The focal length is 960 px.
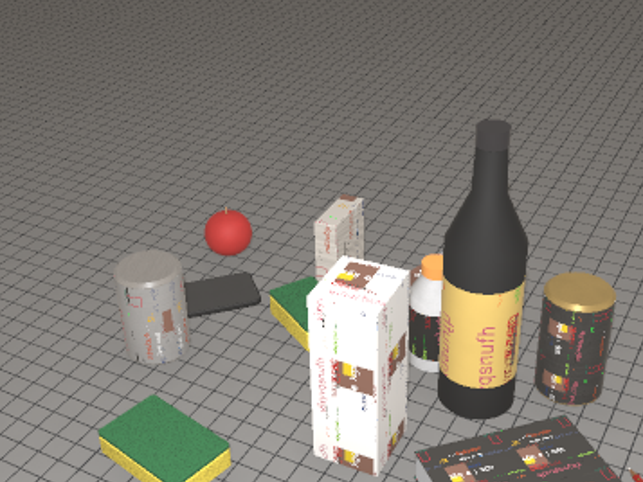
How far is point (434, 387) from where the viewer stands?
1.02 meters

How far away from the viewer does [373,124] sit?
1.58 meters

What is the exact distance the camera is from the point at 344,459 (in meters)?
0.92

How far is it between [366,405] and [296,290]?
274 mm

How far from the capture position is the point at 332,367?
0.86m

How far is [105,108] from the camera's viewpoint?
1.69 metres

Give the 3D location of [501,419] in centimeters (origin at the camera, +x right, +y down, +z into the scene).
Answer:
(17.7, 17.7, 97.3)

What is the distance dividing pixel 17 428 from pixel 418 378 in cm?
42.3

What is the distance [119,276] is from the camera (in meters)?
1.01

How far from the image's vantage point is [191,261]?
1.24 m

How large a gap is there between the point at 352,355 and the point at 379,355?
0.03 metres

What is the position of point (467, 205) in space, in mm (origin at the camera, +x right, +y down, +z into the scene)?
(131, -32, 884)

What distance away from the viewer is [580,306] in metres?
0.93

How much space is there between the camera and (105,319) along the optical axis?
1.13 m

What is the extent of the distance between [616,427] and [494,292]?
196mm

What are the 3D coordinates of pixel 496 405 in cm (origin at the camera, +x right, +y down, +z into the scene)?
(17.1, 16.2, 96.8)
